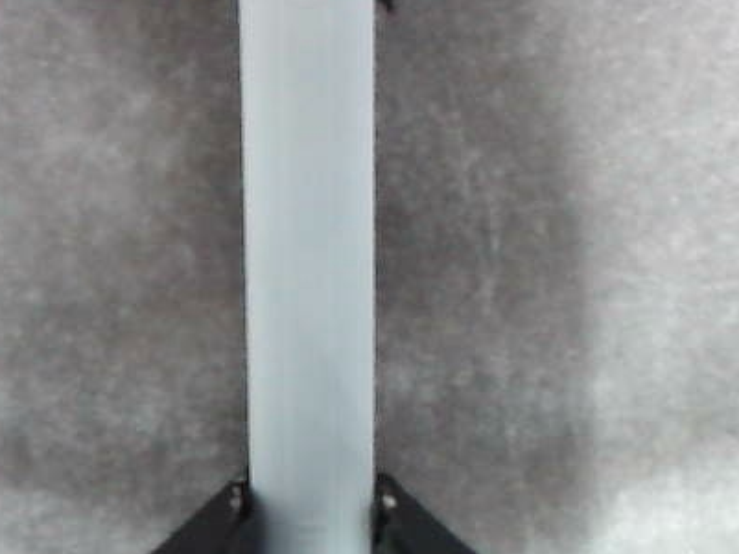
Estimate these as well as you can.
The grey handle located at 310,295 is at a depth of 4.3 inches.
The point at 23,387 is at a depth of 5.0 inches.
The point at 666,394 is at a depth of 5.6 inches.
